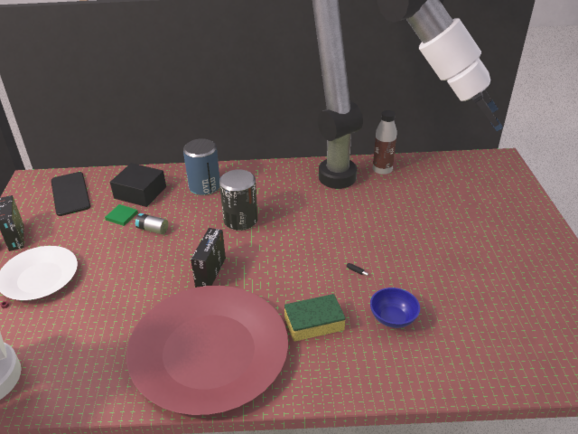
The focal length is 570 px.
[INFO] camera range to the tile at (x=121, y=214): 123.7 cm
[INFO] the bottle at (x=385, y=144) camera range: 131.0 cm
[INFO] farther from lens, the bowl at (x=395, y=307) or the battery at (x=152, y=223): the battery
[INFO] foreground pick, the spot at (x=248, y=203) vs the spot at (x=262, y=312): the spot at (x=262, y=312)
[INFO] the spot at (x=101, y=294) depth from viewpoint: 106.4 cm
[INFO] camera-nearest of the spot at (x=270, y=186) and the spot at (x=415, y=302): the spot at (x=415, y=302)
